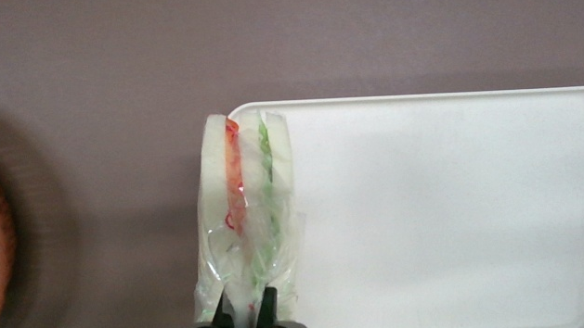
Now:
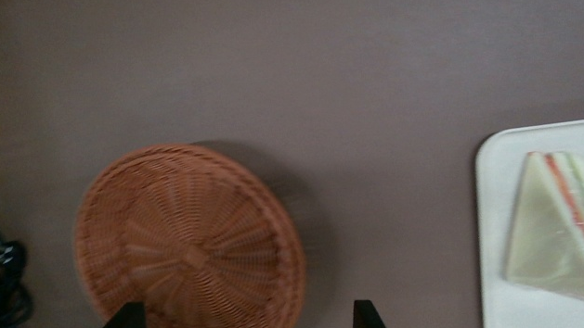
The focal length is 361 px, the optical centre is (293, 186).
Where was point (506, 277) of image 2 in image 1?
hidden
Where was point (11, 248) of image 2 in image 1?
out of view
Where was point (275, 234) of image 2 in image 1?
out of view
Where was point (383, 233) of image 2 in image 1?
[129, 218]
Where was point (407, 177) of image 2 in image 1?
[152, 153]
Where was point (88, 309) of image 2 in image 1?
out of view
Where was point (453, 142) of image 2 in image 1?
[201, 116]
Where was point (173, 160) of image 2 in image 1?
out of view
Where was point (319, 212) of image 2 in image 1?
[54, 189]
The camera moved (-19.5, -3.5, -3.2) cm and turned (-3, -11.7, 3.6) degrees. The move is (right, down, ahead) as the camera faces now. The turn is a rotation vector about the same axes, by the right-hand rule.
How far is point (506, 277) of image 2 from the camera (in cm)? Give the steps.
In image 1: hidden, so can't triangulate
Estimated depth ≈ 40.4 cm
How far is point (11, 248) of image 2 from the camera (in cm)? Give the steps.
In image 1: out of view, so can't triangulate
Estimated depth ≈ 51.8 cm
